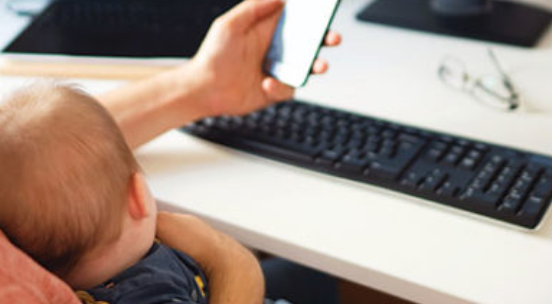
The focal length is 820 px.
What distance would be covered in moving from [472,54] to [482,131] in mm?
262

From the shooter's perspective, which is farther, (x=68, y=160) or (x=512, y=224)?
(x=512, y=224)

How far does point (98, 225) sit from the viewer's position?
77 centimetres

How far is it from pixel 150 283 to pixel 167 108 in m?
0.35

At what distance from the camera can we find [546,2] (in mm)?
1562

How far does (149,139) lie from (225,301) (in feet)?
1.00

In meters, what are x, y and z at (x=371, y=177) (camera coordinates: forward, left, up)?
(1.02, -0.11, -0.03)

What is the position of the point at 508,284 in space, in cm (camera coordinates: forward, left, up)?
(88, -23, -13)

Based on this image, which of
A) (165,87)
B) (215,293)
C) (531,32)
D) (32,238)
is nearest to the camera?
(32,238)

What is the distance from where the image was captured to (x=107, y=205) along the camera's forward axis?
77 centimetres

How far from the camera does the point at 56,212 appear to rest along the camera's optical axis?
29.2 inches

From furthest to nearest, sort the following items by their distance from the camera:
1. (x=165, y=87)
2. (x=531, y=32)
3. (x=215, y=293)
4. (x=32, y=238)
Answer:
(x=531, y=32), (x=165, y=87), (x=215, y=293), (x=32, y=238)

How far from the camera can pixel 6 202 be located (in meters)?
0.73

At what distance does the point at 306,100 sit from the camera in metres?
1.22

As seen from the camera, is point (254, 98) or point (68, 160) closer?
point (68, 160)

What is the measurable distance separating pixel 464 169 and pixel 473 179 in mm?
23

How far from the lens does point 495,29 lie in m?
1.42

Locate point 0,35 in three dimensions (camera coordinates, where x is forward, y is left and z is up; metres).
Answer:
(1.43, 0.50, 0.21)

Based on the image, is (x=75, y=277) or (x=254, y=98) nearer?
(x=75, y=277)

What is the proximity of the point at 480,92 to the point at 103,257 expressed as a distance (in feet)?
2.18

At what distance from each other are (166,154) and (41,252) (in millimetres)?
373

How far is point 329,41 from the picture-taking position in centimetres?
113

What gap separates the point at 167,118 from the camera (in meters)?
1.10
